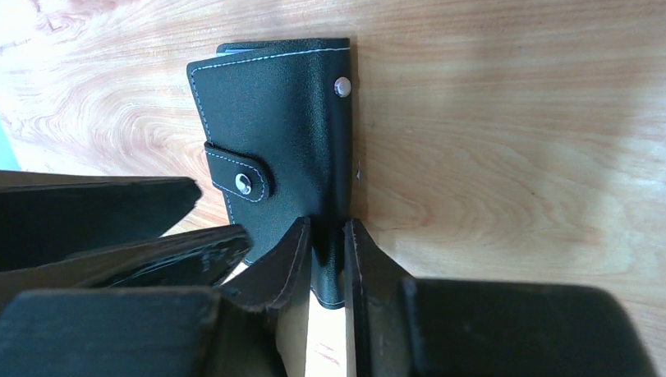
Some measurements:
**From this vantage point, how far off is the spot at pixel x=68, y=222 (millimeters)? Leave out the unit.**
116

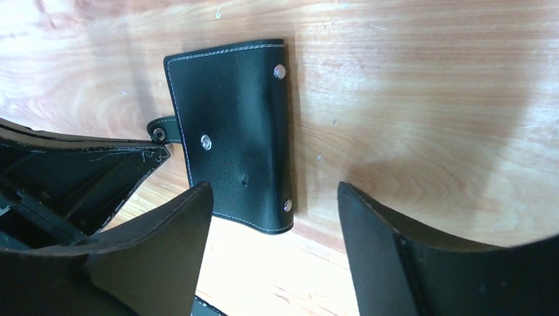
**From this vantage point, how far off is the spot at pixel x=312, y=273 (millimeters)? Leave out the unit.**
184

